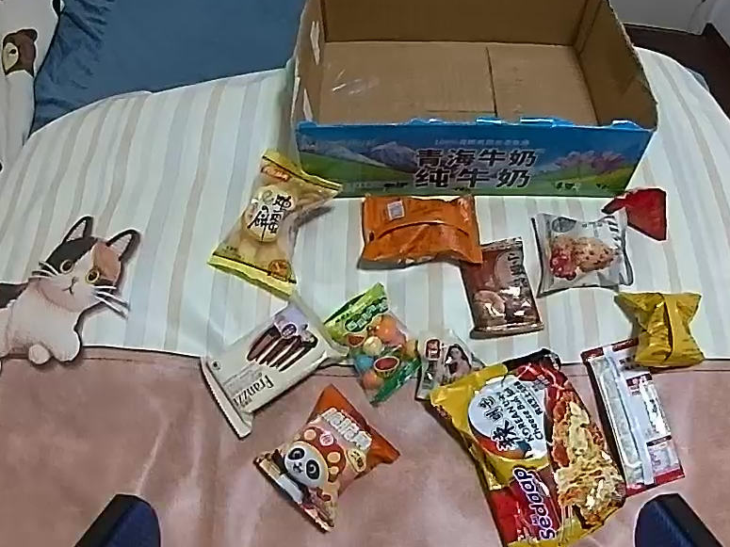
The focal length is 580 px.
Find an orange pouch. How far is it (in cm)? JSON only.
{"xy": [421, 231], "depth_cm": 49.5}
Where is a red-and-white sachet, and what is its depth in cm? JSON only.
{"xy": [638, 428], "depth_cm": 43.6}
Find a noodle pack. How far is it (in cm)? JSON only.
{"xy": [539, 457], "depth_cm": 41.3}
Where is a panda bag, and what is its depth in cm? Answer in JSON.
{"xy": [327, 457], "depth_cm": 41.0}
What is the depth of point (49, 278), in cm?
48.3
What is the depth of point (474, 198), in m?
0.525
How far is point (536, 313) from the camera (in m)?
0.484
